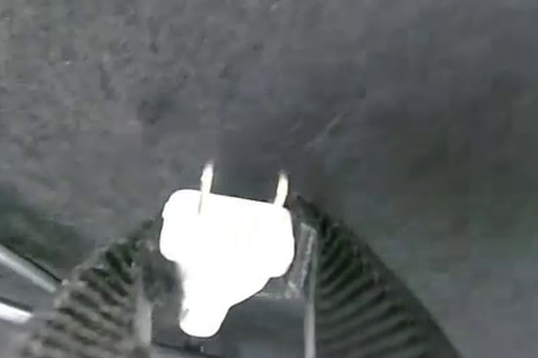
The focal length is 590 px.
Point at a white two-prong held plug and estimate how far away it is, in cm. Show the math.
Pixel: (224, 245)
Endpoints: (160, 250), (293, 250)
Size in pixels = 293 − 160 = 133 px
Actual size ≈ 2.6 cm
Depth = focal length × actual size ÷ size in pixels = 590 × 2.6 ÷ 133 = 11.5 cm
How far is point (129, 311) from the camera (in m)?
0.10
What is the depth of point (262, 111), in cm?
12.6
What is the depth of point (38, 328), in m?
0.09
